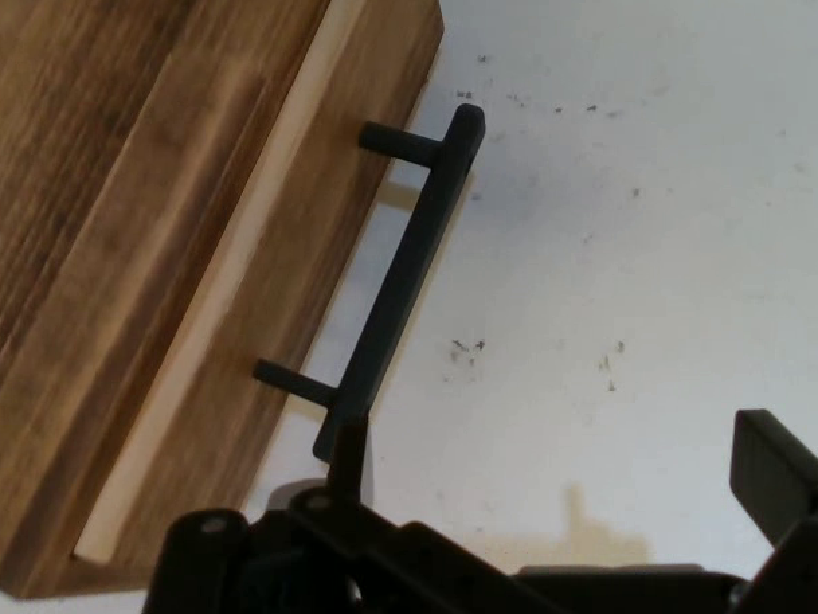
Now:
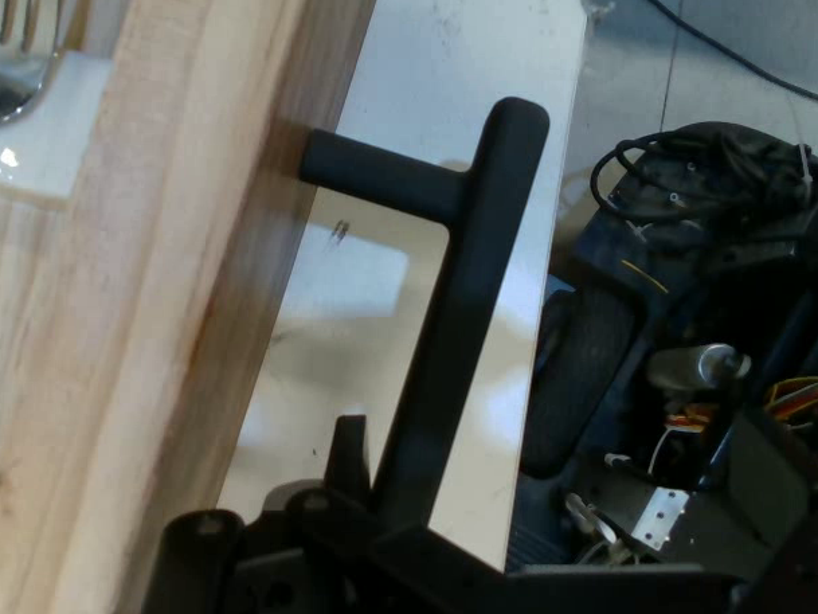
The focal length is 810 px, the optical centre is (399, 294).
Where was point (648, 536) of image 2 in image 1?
out of view
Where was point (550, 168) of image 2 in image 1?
out of view
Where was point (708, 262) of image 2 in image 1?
out of view
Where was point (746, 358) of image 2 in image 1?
out of view
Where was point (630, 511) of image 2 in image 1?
out of view
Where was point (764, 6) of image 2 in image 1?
out of view
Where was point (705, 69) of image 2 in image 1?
out of view
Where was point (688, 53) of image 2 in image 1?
out of view
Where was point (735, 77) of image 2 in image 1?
out of view
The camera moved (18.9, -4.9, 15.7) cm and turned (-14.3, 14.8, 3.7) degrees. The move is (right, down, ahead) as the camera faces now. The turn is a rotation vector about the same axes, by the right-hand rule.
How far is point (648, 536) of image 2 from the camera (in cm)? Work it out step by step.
Match in image 1: out of view, so can't triangulate
Estimated depth ≈ 73.2 cm
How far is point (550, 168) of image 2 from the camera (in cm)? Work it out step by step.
Match in image 1: out of view, so can't triangulate
Estimated depth ≈ 33.9 cm
